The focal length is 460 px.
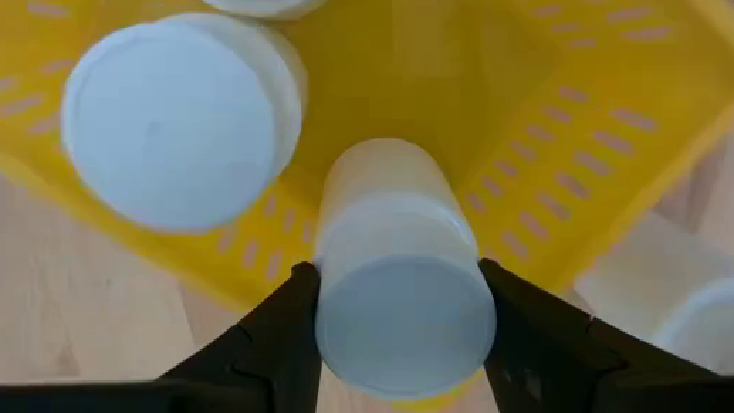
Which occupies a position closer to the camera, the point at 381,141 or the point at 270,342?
the point at 270,342

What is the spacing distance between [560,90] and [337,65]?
74mm

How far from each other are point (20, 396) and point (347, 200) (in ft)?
0.276

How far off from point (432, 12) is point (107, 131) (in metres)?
0.104

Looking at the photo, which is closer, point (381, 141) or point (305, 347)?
point (305, 347)

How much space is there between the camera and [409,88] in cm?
15.3

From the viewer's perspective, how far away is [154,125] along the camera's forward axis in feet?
0.283

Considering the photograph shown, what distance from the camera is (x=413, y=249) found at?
8.3 centimetres

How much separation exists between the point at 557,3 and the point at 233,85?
0.102 metres

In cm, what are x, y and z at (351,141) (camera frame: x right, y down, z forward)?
(-0.6, -2.2, 15.7)

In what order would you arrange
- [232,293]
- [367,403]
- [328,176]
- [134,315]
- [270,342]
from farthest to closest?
[367,403] → [134,315] → [328,176] → [232,293] → [270,342]

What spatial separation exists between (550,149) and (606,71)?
0.028 meters

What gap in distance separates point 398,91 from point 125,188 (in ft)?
0.305

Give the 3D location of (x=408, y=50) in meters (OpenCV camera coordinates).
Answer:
(0.013, -0.051, 0.149)

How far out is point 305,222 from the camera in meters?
0.161

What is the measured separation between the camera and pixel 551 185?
0.143m

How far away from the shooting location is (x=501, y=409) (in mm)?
89

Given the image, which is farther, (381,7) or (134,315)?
(134,315)

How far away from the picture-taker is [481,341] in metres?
0.087

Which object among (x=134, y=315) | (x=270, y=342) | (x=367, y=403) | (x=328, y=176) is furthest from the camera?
(x=367, y=403)

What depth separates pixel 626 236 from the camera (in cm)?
15.5

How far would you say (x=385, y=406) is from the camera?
0.199 meters

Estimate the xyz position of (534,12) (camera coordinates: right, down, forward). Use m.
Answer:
(0.052, -0.061, 0.144)
